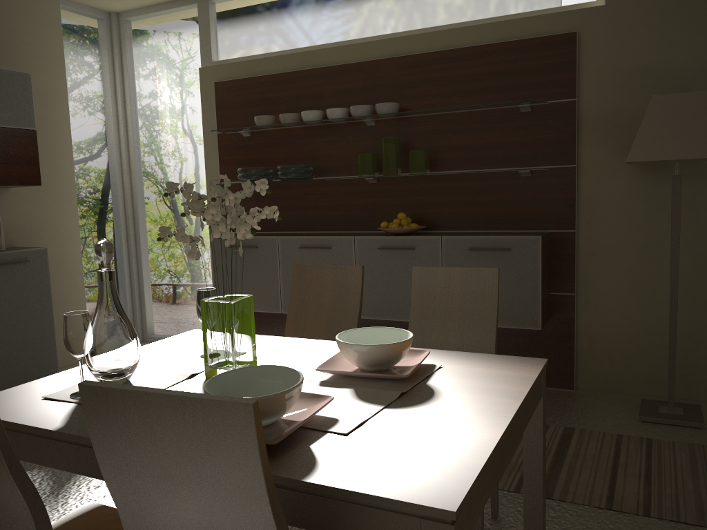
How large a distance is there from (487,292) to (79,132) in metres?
4.18

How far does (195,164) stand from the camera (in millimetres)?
5309

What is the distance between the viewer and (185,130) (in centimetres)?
531

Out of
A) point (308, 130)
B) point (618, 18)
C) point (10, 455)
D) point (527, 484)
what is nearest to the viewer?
point (10, 455)

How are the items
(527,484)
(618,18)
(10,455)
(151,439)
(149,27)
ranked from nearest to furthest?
1. (151,439)
2. (10,455)
3. (527,484)
4. (618,18)
5. (149,27)

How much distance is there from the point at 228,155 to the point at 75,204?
1.34m

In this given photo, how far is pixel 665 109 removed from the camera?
126 inches

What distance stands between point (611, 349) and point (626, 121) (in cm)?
142

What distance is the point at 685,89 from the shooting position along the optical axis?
354 centimetres

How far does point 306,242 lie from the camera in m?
4.33

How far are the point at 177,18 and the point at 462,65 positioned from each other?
2628 mm

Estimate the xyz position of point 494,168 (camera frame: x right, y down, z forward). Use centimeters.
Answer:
(93, -63, 403)

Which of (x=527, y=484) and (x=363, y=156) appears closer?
(x=527, y=484)

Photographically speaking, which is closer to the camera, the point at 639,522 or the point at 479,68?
the point at 639,522

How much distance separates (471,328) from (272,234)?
2573 mm

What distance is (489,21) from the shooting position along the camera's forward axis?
13.4 ft

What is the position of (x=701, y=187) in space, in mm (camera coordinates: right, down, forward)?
(2024, -452, 3566)

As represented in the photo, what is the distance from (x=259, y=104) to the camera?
4.77 m

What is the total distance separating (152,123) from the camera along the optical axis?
17.9 feet

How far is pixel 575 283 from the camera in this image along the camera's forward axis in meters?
3.90

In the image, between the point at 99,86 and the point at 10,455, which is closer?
the point at 10,455

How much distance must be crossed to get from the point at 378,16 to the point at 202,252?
2.46 meters

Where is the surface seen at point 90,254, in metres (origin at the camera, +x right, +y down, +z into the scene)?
(-2.29, -0.09, 5.33)
